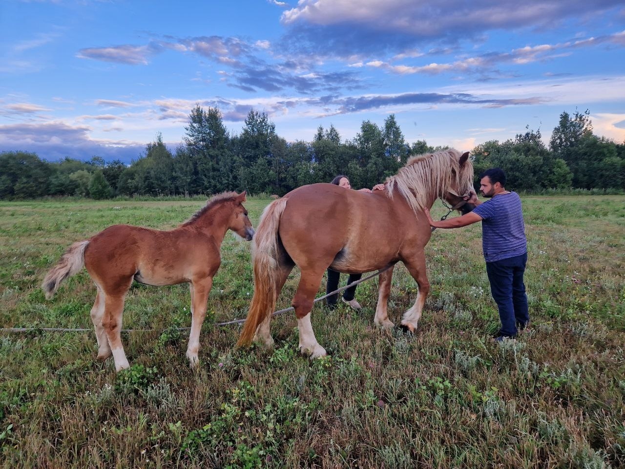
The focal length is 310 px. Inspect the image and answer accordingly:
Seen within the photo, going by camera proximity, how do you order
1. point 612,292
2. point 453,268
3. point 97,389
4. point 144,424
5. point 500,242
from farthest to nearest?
1. point 453,268
2. point 612,292
3. point 500,242
4. point 97,389
5. point 144,424

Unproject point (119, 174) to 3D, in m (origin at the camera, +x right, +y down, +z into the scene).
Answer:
(-34.36, -10.73, 55.06)

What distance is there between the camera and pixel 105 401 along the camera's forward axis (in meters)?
2.93

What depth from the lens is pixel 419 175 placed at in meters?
4.60

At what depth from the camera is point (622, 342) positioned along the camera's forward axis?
152 inches

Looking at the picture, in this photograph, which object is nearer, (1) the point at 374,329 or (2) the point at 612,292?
(1) the point at 374,329

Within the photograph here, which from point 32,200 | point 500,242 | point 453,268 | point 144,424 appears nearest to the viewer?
point 144,424

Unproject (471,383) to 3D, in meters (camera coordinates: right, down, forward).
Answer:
(1.60, 1.50, 3.12)

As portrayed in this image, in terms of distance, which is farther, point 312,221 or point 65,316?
point 65,316

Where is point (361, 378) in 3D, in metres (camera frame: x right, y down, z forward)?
(0.53, 1.54, 3.32)

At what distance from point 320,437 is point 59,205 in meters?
34.7

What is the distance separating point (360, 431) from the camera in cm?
257

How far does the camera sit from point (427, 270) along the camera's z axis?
749 cm

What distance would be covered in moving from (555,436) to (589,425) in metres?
0.34

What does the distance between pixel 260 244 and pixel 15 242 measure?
11.6m

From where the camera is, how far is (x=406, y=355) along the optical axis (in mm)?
3611

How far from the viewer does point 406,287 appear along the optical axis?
6258 millimetres

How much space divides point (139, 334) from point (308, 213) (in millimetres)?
2820

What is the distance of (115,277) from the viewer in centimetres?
332

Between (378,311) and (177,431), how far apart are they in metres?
3.09

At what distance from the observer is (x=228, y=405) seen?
2.76m

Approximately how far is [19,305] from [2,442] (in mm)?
3729
